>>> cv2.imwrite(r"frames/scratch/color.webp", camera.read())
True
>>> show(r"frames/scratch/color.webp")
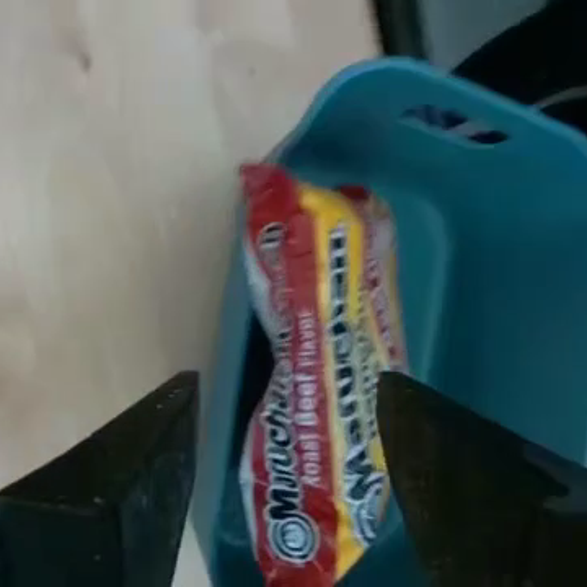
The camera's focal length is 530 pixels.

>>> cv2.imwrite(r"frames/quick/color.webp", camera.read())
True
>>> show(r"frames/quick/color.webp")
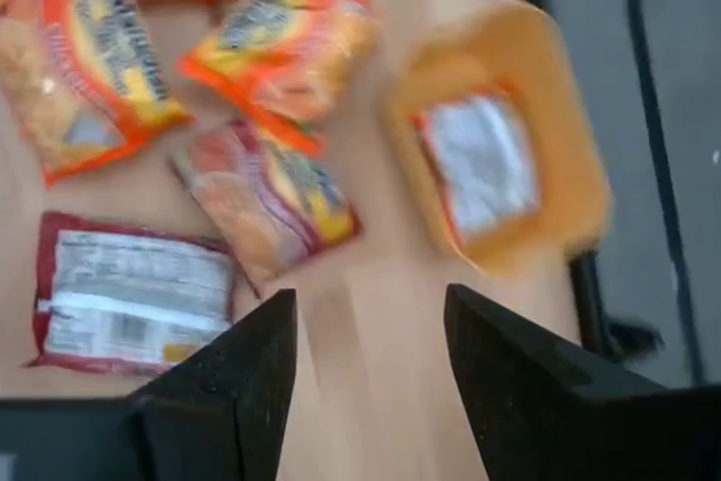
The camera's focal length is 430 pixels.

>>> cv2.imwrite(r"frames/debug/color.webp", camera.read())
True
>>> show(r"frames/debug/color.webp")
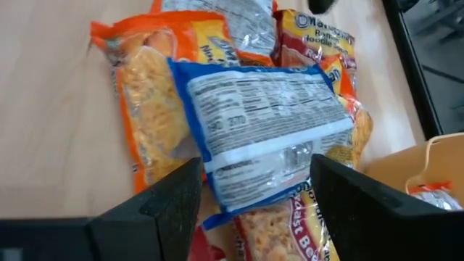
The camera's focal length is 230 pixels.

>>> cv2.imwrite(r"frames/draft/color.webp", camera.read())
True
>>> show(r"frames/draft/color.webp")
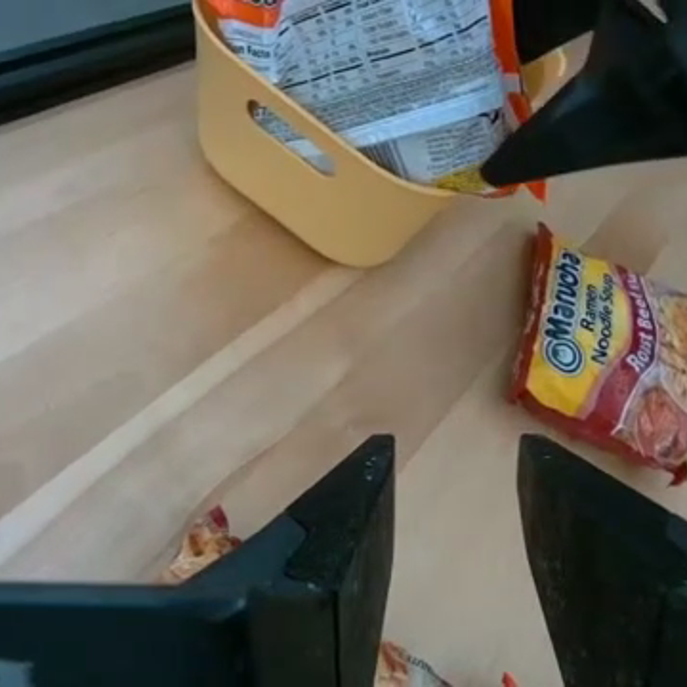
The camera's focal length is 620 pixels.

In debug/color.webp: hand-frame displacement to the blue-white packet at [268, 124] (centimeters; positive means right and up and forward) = [+1.4, +0.3, +5.7]
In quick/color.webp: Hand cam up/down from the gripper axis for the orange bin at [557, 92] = up
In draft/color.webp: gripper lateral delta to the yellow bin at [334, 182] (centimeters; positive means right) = -3.8
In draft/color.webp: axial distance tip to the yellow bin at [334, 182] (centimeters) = 18.2
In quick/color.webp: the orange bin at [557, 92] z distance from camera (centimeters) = 36.6
